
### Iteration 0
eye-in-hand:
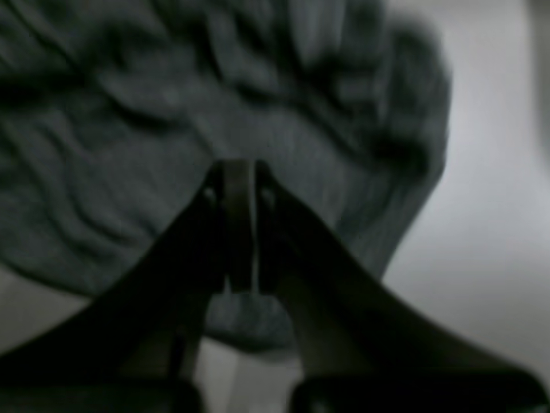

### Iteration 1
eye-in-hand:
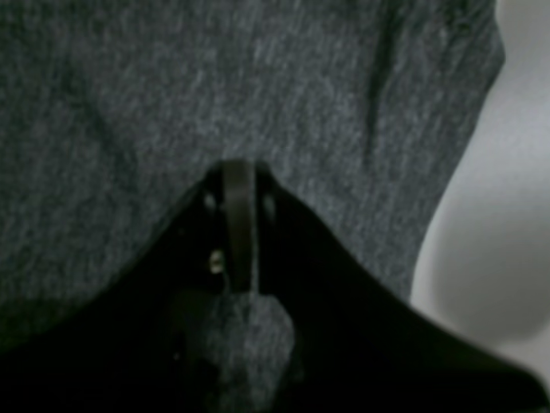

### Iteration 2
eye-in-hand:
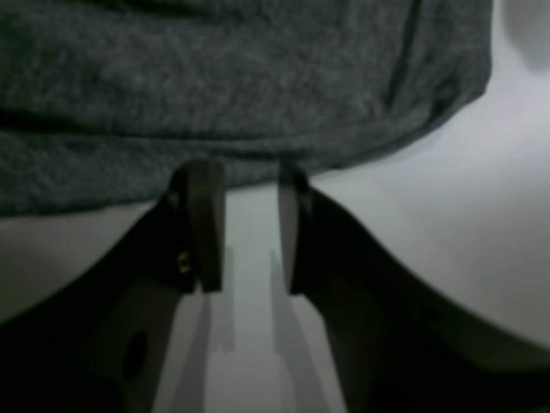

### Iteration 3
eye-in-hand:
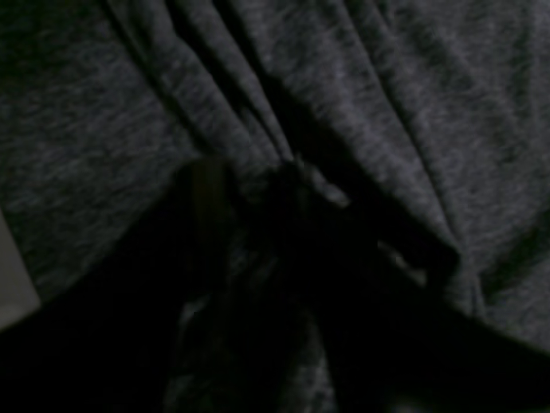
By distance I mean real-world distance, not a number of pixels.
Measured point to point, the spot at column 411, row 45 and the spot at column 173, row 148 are 10cm apart.
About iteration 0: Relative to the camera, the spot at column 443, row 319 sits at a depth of 17cm.
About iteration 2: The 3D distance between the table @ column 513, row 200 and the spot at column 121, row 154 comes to 21cm.
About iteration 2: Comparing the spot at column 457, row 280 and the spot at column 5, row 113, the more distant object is the spot at column 457, row 280.
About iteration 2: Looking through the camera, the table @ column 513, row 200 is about 18cm away.
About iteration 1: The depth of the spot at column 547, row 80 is 14cm.
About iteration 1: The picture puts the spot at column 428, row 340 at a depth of 5cm.
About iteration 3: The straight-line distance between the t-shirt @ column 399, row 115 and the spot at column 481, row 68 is 4cm.
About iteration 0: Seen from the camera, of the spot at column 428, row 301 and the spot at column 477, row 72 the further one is the spot at column 477, row 72.
